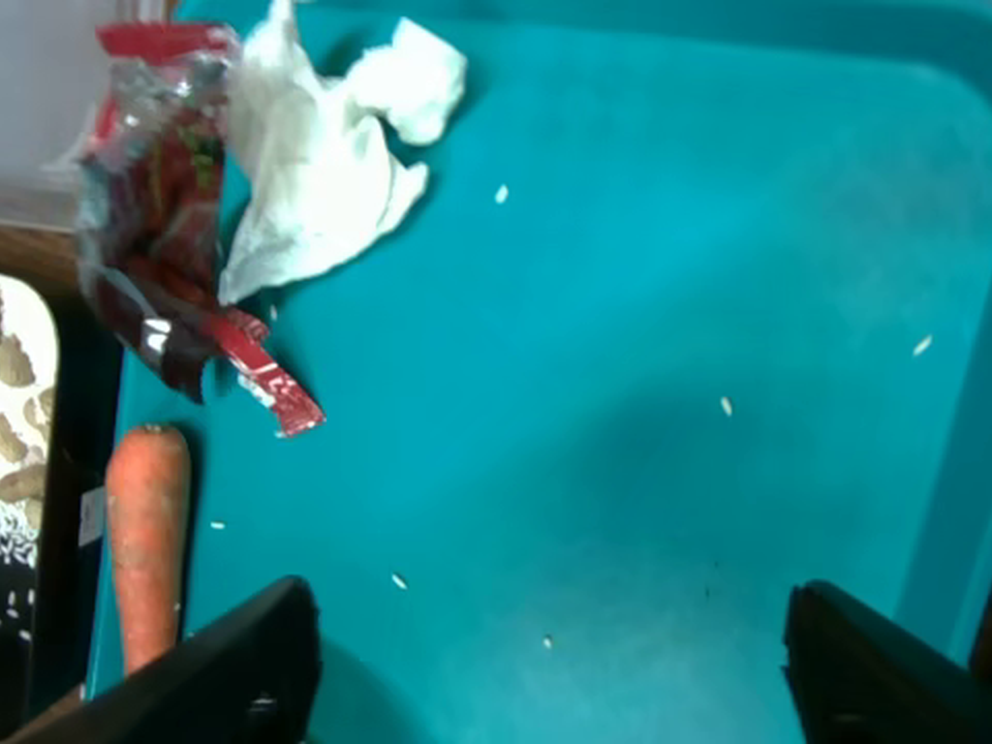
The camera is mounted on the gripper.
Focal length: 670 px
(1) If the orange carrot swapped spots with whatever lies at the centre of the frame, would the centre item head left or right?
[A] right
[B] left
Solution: B
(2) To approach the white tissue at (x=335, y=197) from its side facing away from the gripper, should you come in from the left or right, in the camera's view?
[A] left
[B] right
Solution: A
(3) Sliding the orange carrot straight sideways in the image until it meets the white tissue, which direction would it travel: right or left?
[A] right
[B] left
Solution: A
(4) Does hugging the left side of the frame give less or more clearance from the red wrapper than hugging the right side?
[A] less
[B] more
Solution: A
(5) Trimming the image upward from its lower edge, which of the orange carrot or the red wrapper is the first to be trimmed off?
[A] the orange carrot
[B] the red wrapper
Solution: A
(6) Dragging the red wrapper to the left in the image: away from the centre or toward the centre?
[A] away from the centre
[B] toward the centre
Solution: A
